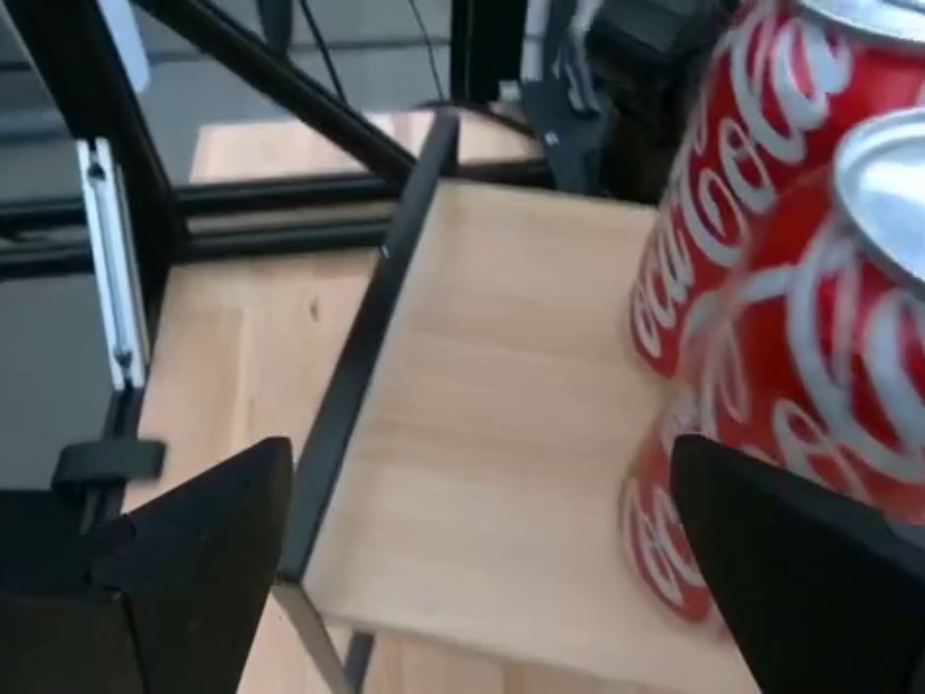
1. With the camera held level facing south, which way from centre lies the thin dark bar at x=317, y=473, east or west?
east
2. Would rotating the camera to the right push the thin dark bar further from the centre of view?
yes
